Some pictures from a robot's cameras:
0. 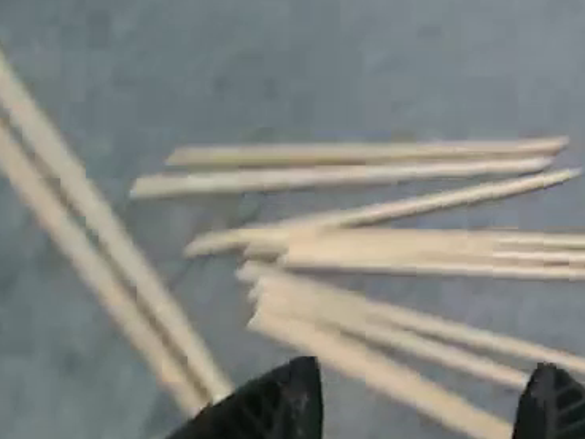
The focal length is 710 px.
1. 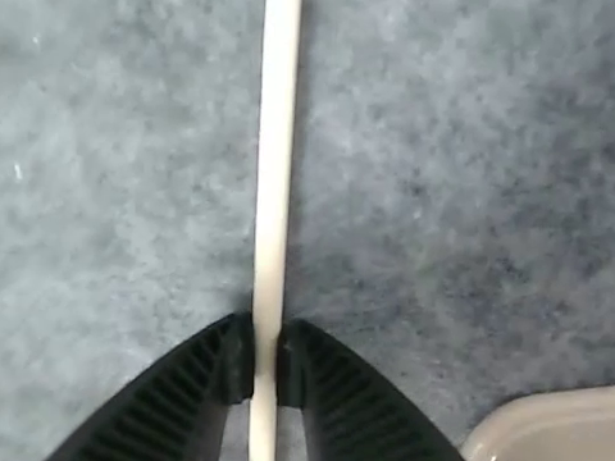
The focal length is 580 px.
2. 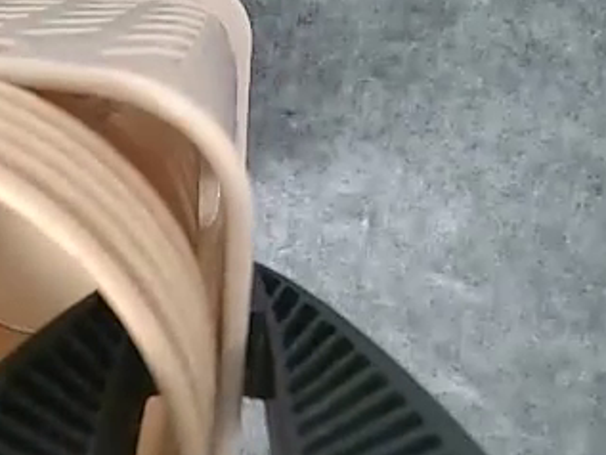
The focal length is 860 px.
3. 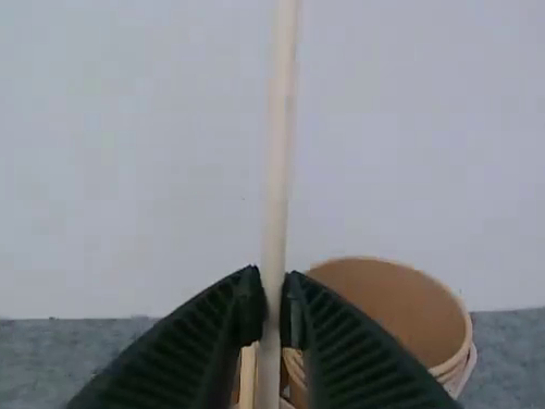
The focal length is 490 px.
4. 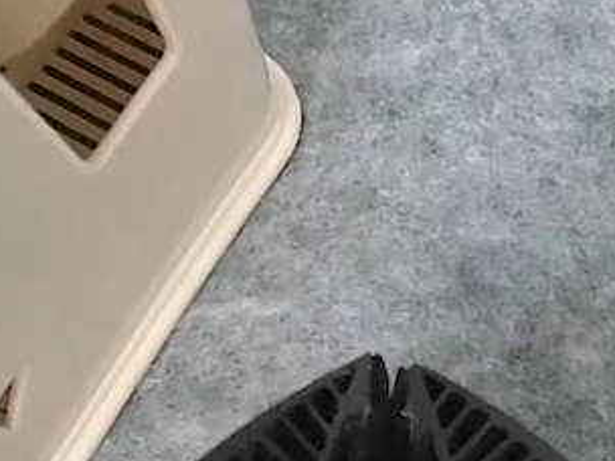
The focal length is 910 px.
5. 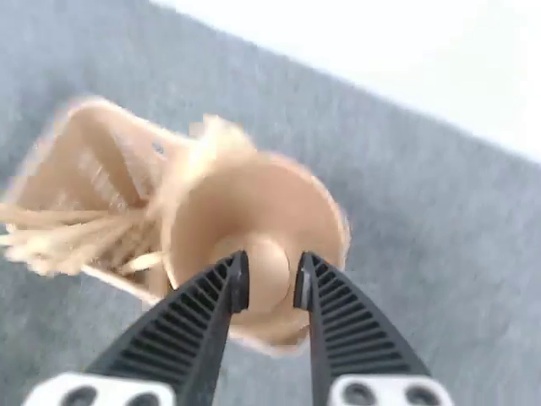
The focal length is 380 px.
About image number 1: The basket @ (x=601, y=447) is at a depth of 12.8cm.
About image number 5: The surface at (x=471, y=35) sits 30.5cm from the camera.
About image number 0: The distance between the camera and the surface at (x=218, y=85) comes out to 31.2cm.
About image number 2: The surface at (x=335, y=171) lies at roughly 26.7cm from the camera.
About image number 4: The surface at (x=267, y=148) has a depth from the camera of 19.3cm.
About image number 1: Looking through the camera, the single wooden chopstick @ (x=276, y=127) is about 10.5cm away.
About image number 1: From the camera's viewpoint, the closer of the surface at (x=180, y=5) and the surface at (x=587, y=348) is the surface at (x=180, y=5).
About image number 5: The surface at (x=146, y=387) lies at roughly 7.2cm from the camera.
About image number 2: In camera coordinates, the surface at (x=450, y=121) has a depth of 26.7cm.
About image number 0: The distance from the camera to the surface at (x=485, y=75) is 35.6cm.
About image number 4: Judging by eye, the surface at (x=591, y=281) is 17.6cm from the camera.
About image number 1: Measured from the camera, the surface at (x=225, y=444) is 12.5cm away.
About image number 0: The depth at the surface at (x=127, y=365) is 26.0cm.
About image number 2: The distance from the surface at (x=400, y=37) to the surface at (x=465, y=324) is 9.1cm.
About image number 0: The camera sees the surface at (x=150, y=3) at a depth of 31.8cm.
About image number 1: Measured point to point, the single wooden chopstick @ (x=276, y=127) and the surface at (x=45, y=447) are 8.6cm apart.
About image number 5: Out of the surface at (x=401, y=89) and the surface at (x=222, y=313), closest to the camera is the surface at (x=222, y=313).
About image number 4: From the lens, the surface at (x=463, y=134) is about 19.2cm away.
